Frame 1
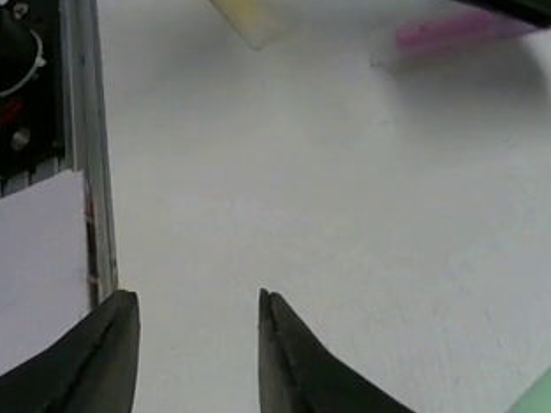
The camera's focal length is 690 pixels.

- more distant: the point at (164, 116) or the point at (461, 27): The point at (164, 116).
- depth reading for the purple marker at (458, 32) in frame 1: 17 in.
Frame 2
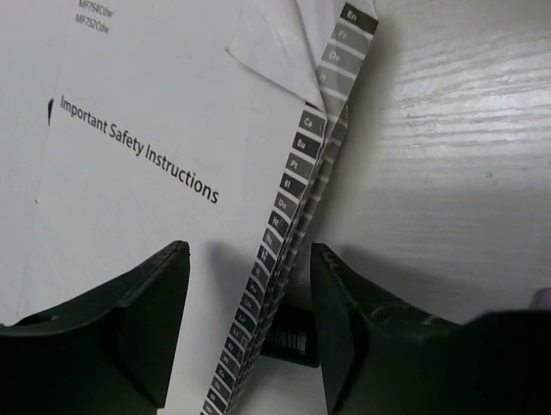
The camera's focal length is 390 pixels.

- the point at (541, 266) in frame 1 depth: 14 in.
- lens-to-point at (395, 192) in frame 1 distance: 16 in.
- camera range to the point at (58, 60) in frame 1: 23 in.
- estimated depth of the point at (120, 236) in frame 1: 19 in.
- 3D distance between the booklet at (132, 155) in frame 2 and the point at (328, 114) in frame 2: 4 in.
